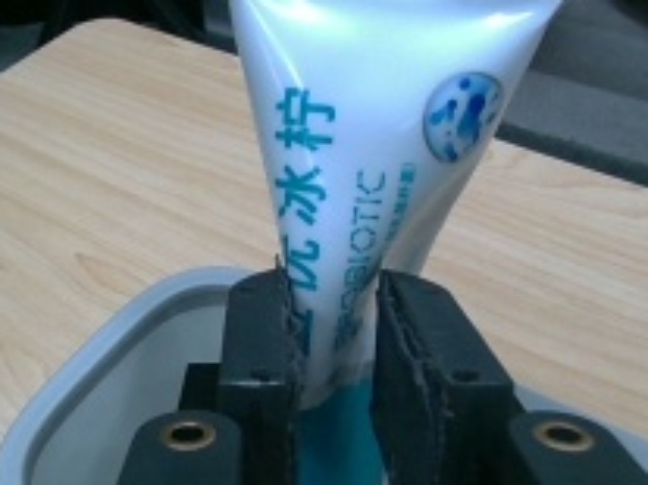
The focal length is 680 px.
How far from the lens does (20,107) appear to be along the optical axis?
1.325 feet

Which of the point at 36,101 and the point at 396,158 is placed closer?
the point at 396,158

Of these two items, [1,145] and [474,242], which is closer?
[474,242]

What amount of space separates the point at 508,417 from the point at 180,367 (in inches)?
4.23

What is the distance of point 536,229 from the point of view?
1.078 feet

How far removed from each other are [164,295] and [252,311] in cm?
6.8

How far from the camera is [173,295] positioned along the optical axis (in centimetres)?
15.3

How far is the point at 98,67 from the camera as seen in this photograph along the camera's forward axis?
17.11 inches

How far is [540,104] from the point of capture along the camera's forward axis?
1.431 meters

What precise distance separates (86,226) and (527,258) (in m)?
0.211

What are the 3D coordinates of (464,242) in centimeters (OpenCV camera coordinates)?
(6.5, 0.1, 32.3)

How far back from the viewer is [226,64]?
0.435 m

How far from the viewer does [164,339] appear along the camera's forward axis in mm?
158

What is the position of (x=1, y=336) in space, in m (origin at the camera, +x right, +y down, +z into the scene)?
(-0.140, 0.041, 0.283)

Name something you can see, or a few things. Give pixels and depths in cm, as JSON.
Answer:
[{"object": "white-and-teal tube", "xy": [364, 142], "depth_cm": 8.6}]

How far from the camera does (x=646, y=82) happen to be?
4.871ft

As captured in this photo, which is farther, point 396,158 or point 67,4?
point 67,4

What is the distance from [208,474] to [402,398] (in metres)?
0.031
